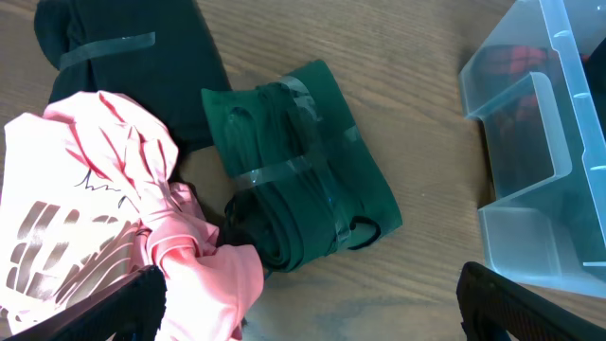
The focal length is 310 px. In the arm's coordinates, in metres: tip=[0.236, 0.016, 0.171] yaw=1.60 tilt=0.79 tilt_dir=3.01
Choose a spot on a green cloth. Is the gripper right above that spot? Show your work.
Green cloth: at (314, 207)
Where the gripper would land: (273, 275)
Offset right in the image ≈ 0.030 m
Offset up in the image ≈ 0.050 m
Image right, in the arm's axes = (cos(yaw), sin(yaw)) = (cos(1.60), sin(1.60)) = (-0.029, 1.000)
Image up, in the arm's axes = (-sin(yaw), cos(yaw)) = (-1.000, -0.029)
Move = offset right × image right + offset up × image up = 0.030 × (-0.029, 1.000) + 0.050 × (-1.000, -0.029) = (-0.051, 0.029) m
Target = tip + move = (0.236, 0.016) + (-0.051, 0.029) = (0.185, 0.045) m
Distance to move = √((-0.051)² + 0.029²) = 0.059 m
Lined up (within 0.02 m)? 0.059 ≥ 0.02, so no
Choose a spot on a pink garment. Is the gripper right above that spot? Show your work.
Pink garment: at (98, 221)
Where the gripper would land: (273, 275)
Offset right in the image ≈ -0.128 m
Offset up in the image ≈ 0.036 m
Image right, in the arm's axes = (cos(yaw), sin(yaw)) = (cos(1.60), sin(1.60)) = (-0.029, 1.000)
Image up, in the arm's axes = (-sin(yaw), cos(yaw)) = (-1.000, -0.029)
Move = offset right × image right + offset up × image up = -0.128 × (-0.029, 1.000) + 0.036 × (-1.000, -0.029) = (-0.032, -0.129) m
Target = tip + move = (0.236, 0.016) + (-0.032, -0.129) = (0.204, -0.113) m
Distance to move = √((-0.032)² + (-0.129)²) = 0.133 m
Lined up (within 0.02 m)? 0.133 ≥ 0.02, so no
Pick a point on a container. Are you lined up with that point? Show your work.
Container: at (543, 105)
Where the gripper would land: (273, 275)
Offset right in the image ≈ 0.182 m
Offset up in the image ≈ 0.116 m
Image right, in the arm's axes = (cos(yaw), sin(yaw)) = (cos(1.60), sin(1.60)) = (-0.029, 1.000)
Image up, in the arm's axes = (-sin(yaw), cos(yaw)) = (-1.000, -0.029)
Move = offset right × image right + offset up × image up = 0.182 × (-0.029, 1.000) + 0.116 × (-1.000, -0.029) = (-0.121, 0.179) m
Target = tip + move = (0.236, 0.016) + (-0.121, 0.179) = (0.115, 0.195) m
Distance to move = √((-0.121)² + 0.179²) = 0.216 m
Lined up (within 0.02 m)? 0.216 ≥ 0.02, so no
